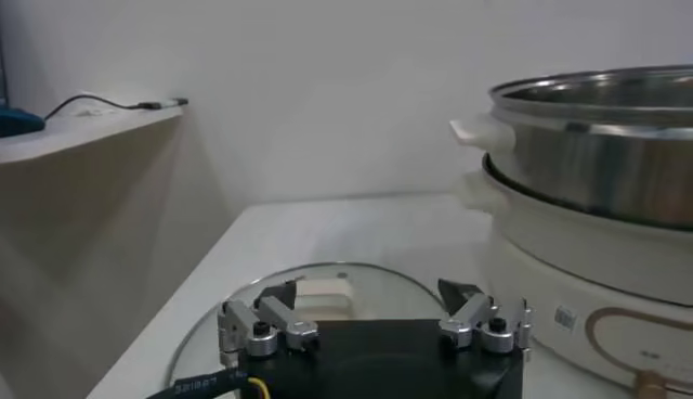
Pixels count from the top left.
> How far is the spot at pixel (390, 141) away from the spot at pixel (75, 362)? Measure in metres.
1.040 metres
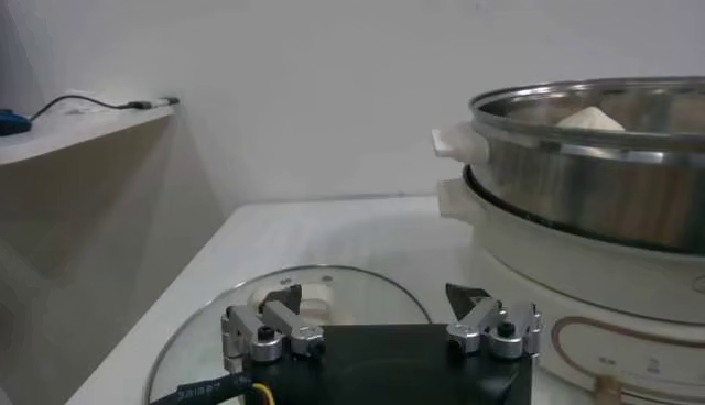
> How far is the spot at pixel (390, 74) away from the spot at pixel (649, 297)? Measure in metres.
0.507 metres
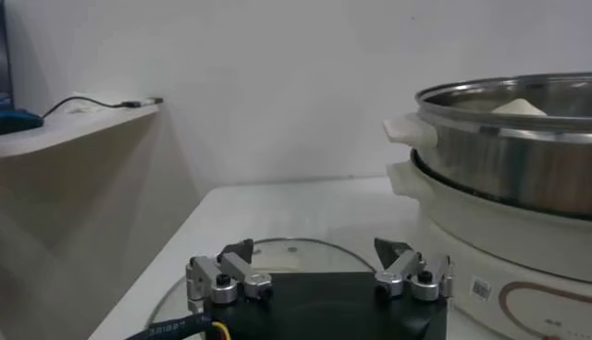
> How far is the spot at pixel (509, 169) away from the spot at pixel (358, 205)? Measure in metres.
0.354 metres
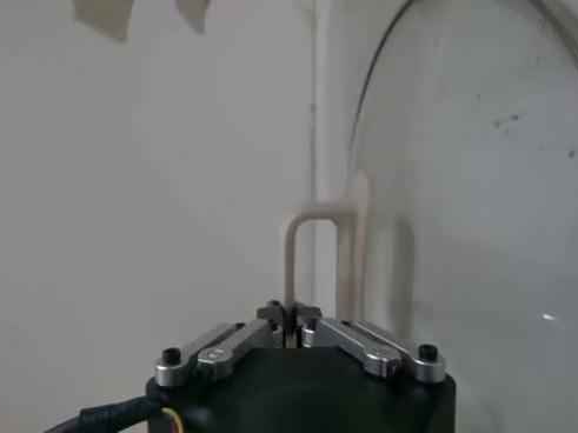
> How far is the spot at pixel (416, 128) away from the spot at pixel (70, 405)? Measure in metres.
0.735 metres
